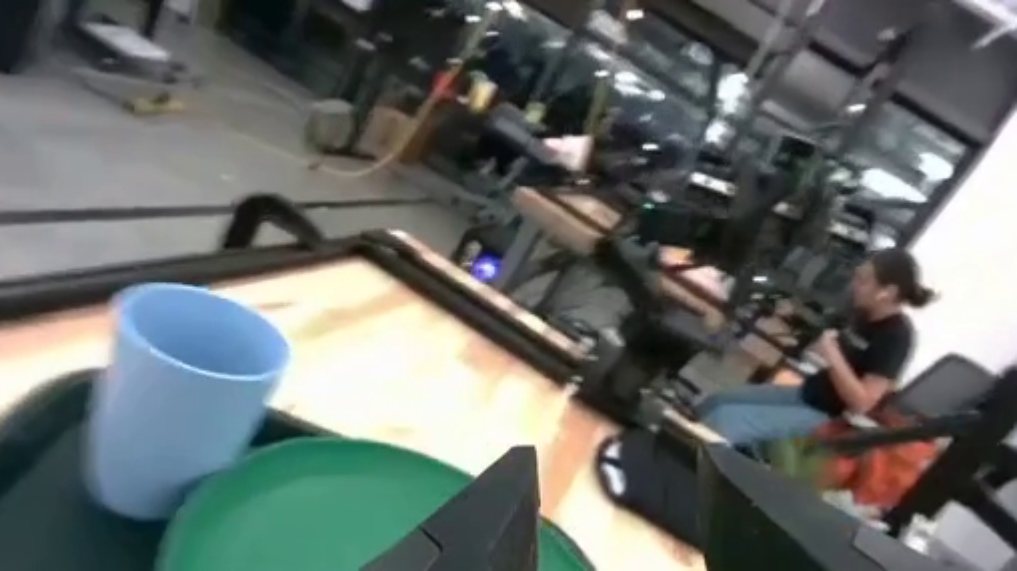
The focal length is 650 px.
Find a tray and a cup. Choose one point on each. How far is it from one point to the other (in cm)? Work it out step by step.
Tray: pixel (19, 545), depth ≈ 28.7 cm
Cup: pixel (187, 383), depth ≈ 28.6 cm
Gap in the image plane ≈ 10.6 cm
Depth gap = 28.7 - 28.6 = 0.1 cm
Total distance = √(gap in the image plane² + depth gap²) = √(10.6² + 0.1²) = 10.6 cm
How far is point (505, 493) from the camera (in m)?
0.09
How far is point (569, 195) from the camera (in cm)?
248.5
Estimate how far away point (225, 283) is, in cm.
58.3
